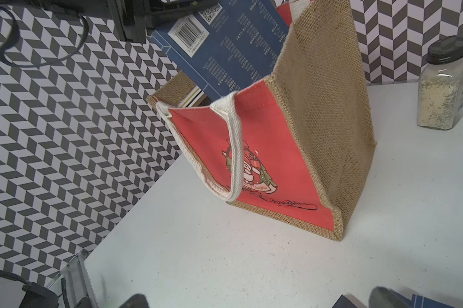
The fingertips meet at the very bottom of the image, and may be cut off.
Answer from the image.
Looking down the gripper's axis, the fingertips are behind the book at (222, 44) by 0.24 m.
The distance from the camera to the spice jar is 0.30 m.
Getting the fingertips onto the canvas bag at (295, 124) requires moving 0.05 m right, 0.04 m up and 0.13 m forward.
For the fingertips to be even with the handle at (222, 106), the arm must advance 0.15 m.
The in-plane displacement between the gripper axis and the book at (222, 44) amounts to 0.02 m left and 0.10 m up.
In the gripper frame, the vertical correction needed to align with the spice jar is 0.07 m up.
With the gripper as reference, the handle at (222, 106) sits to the left.
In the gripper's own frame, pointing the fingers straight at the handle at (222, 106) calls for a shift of 0.02 m left and 0.05 m up.
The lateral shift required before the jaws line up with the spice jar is 0.27 m right.
